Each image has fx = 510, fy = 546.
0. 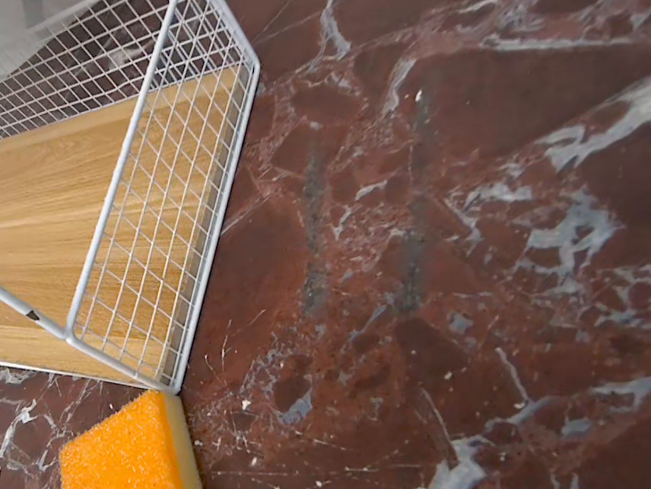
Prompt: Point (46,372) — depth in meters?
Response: I'd estimate 0.289m.

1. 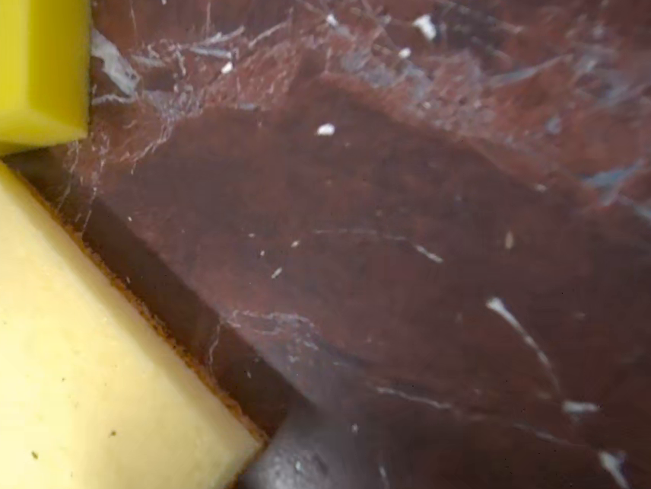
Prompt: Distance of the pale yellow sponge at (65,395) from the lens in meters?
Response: Roughly 0.111m from the viewpoint.

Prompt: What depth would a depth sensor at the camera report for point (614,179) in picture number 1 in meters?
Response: 0.112m, roughly.

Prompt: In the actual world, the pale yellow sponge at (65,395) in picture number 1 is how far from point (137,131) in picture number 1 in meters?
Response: Around 0.071m, point to point.

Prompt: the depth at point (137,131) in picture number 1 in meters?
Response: Looks like 0.139m.

